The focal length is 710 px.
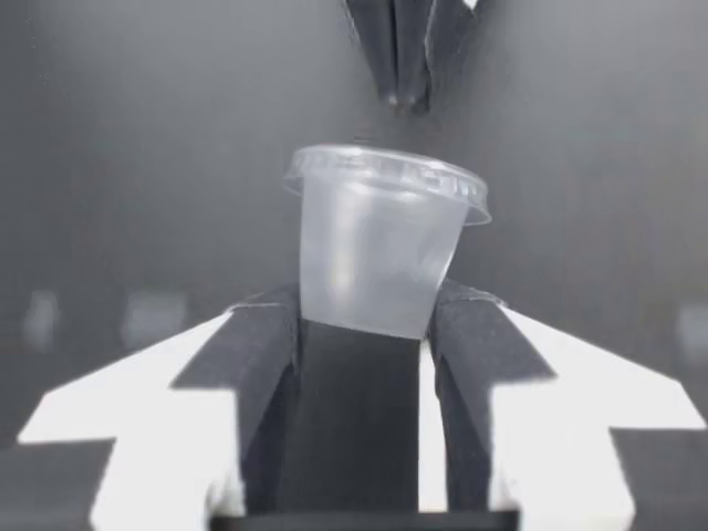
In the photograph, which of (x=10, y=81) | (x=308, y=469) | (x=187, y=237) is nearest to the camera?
(x=308, y=469)

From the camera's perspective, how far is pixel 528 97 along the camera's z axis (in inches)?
13.67

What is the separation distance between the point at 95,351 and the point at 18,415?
0.035m

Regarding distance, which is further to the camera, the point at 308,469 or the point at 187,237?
the point at 187,237

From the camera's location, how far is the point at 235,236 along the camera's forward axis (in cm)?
30.4

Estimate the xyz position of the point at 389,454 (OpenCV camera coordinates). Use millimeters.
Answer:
(5, 65, 238)

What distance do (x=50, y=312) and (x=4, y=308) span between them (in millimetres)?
19

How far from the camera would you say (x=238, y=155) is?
0.332 meters

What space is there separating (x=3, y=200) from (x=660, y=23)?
341 mm

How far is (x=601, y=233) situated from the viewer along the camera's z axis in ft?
0.977

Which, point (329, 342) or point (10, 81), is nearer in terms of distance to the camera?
point (329, 342)

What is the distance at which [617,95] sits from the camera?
0.346 meters

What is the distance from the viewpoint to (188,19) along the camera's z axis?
1.289ft

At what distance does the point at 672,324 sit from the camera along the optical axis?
27.1 centimetres

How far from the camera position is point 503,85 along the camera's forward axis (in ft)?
1.157

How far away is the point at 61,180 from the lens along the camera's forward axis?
32.6 centimetres

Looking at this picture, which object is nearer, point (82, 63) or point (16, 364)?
point (16, 364)

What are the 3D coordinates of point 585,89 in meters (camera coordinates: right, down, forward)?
(0.104, -0.086, 0.349)

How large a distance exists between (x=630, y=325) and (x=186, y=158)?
20.9cm

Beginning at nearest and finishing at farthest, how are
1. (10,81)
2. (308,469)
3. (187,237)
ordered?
(308,469) → (187,237) → (10,81)

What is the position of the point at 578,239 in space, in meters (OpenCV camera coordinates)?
(0.085, -0.009, 0.297)

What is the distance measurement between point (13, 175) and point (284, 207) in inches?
5.16

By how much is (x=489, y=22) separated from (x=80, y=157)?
222mm
